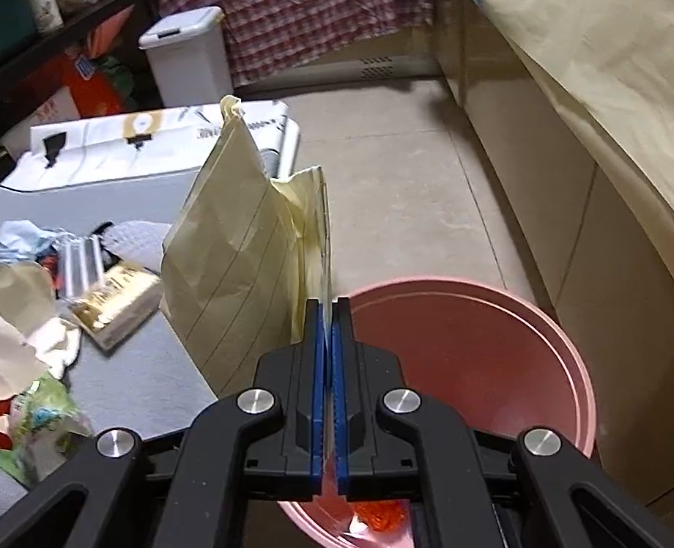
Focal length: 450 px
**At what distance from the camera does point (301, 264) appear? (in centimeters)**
12.3 cm

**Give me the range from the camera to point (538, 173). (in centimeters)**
56.2 cm

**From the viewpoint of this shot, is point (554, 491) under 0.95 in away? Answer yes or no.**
No

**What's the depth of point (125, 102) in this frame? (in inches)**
42.7 in

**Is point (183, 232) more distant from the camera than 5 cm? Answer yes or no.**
Yes

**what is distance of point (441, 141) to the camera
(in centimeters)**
106.0 cm

